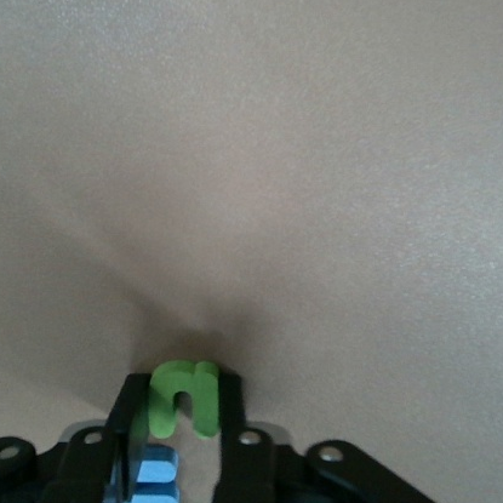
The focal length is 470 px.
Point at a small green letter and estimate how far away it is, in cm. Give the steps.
Position in the image: (169, 405)
Edge pixels: (148, 399), (218, 399)
Size in pixels = 218 - 148 = 70 px
Physical size ≈ 2.3 cm
Distance from the camera = focal length * physical size / size in pixels = 470 * 2.3 / 70 = 15.4 cm
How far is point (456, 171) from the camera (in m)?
0.137
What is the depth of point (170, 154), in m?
0.140
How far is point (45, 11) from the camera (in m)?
0.133
